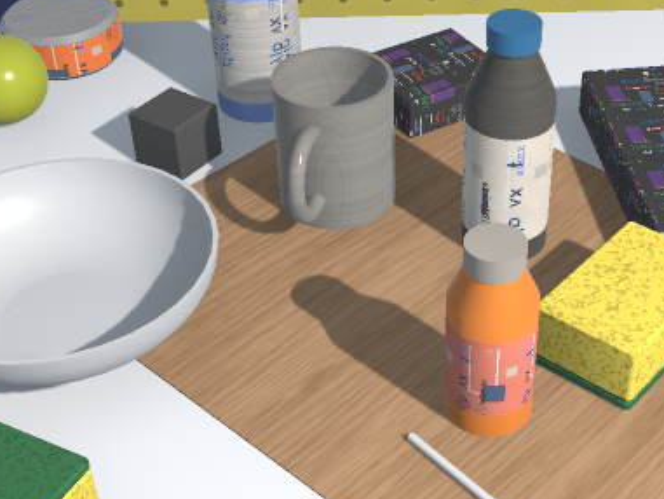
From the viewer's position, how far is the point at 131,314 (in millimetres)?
692

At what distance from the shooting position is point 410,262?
2.375ft

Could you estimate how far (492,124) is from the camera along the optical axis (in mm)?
663

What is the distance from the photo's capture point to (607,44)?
0.92 meters

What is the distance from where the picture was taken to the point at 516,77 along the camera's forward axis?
25.63 inches

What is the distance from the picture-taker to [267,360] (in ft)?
2.18

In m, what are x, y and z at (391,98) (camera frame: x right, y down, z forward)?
(0.035, -0.089, 0.723)

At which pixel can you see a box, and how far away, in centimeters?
(431, 81), 83.1 centimeters

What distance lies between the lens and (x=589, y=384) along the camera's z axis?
629mm

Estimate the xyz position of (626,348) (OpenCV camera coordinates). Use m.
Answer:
(0.146, 0.049, 0.599)

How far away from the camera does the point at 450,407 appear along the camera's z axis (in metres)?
0.62
